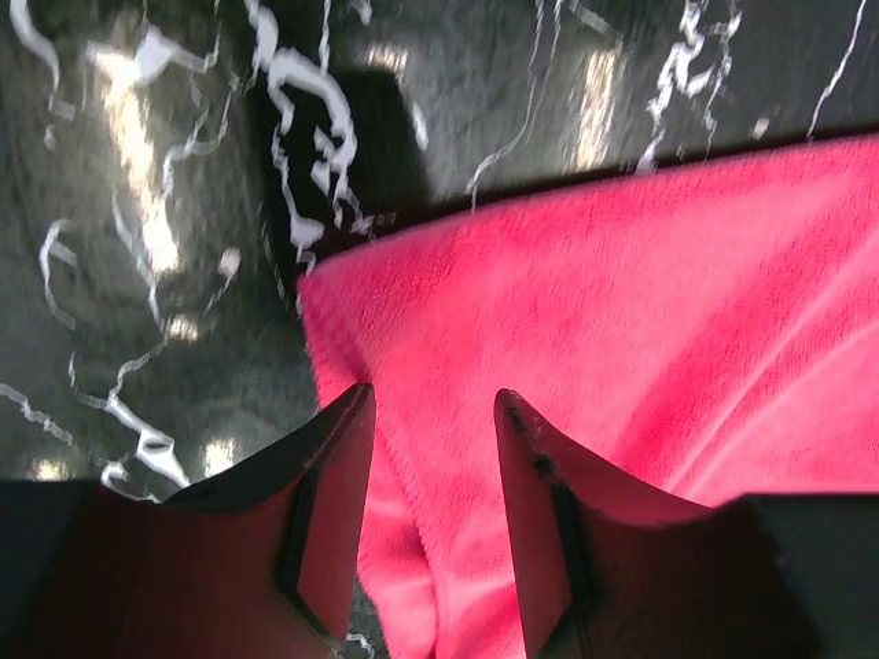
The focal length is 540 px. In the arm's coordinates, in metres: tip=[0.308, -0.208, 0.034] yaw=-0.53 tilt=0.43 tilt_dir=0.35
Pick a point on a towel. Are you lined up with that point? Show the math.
Towel: pixel (684, 315)
Spot straight below the gripper: (419, 370)
Gap right in the picture ≈ 0.090 m
Gap up in the picture ≈ 0.008 m
Picture right, in the arm's axes = (cos(yaw), sin(yaw)) = (cos(-0.53), sin(-0.53)) = (0.863, -0.506)
Picture up, in the arm's axes = (-sin(yaw), cos(yaw)) = (0.506, 0.863)
Move = gap right × picture right + gap up × picture up = 0.090 × (0.863, -0.506) + 0.008 × (0.506, 0.863) = (0.082, -0.039) m
New position = tip + move = (0.308, -0.208) + (0.082, -0.039) = (0.390, -0.247) m
Distance to move = √(0.082² + (-0.039)²) = 0.091 m
Lined up (within 0.02 m)? 0.091 ≥ 0.02, so no
